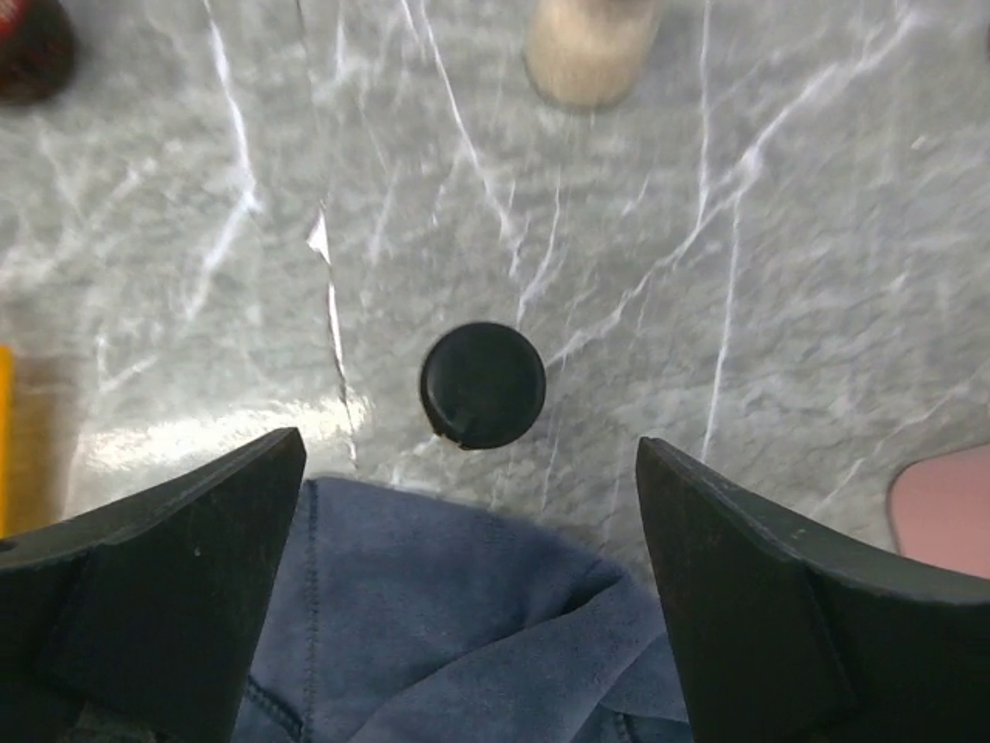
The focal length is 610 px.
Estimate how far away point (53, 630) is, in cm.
6.7
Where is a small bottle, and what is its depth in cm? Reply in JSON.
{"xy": [590, 45], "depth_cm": 27.6}
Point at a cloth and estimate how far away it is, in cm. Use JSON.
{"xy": [427, 619], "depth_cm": 27.1}
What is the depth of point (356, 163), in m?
0.30
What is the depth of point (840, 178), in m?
0.33
